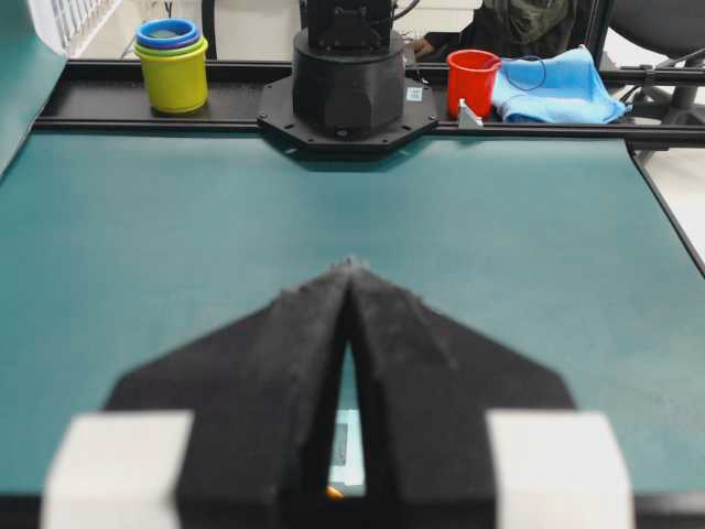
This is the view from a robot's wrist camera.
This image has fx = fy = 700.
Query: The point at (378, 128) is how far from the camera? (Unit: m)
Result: Depth: 0.644 metres.
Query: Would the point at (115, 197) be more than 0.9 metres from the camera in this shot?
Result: No.
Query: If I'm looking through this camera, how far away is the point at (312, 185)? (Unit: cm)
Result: Roughly 60.6 centimetres.
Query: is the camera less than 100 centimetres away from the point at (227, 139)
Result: Yes.
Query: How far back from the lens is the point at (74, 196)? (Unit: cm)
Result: 58.7 centimetres from the camera.
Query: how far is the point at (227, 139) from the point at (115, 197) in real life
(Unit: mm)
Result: About 137 millimetres.
